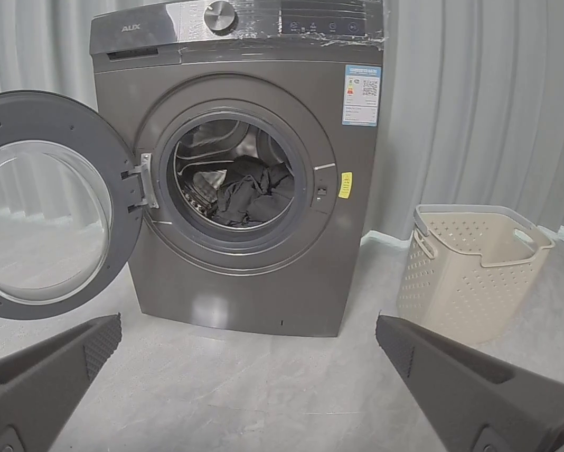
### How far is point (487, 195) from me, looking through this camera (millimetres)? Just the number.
1160

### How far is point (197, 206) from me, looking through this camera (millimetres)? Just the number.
849

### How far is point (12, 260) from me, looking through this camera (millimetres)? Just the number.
889

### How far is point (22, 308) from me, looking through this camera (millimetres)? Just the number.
396

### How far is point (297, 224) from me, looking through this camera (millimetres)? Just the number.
599

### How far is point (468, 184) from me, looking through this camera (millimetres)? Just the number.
1138

